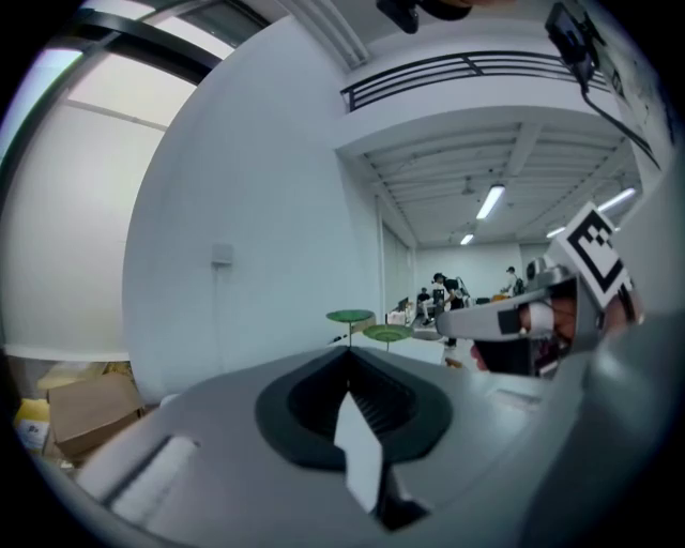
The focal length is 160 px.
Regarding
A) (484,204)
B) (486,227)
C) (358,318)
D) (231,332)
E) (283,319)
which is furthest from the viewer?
(486,227)

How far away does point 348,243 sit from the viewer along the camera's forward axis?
4.864 ft

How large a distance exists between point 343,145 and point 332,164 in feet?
0.770

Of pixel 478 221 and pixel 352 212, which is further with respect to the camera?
pixel 478 221

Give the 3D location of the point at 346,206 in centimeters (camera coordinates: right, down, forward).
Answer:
(2.5, -60.3, 148.7)

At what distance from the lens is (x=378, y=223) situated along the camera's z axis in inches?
89.46

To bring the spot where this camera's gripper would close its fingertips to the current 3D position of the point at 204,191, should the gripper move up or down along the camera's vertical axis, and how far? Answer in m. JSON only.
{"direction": "up", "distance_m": 0.368}

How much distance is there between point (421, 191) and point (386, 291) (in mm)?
1963

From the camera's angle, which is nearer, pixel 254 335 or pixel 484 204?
pixel 254 335

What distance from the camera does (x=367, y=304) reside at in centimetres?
176.7

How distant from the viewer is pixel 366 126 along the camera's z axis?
1176mm

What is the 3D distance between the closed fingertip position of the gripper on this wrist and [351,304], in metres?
1.364

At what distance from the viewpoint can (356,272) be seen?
1.590 metres

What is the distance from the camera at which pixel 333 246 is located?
125.8 cm

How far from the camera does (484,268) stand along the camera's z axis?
15.564 ft

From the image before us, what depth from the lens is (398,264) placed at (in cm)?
410.4

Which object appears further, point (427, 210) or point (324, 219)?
point (427, 210)

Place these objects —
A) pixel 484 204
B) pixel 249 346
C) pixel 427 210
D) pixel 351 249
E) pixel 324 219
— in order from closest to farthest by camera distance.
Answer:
pixel 249 346 < pixel 324 219 < pixel 351 249 < pixel 484 204 < pixel 427 210

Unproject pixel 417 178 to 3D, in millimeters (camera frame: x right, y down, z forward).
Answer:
(1118, -1365, 2116)

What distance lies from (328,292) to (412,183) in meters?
2.233

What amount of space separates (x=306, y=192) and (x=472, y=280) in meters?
6.338

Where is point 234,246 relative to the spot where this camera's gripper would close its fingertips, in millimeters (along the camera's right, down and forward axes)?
(-479, -149, 509)

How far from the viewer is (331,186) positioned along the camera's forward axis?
1.285 metres

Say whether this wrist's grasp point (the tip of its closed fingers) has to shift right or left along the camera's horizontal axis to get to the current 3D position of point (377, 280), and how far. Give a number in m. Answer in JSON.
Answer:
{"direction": "right", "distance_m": 0.434}

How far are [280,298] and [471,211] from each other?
13.176 ft

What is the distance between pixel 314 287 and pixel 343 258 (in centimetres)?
44.2

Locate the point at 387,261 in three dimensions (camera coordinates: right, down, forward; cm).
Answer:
(93.5, -14.9, 332.3)
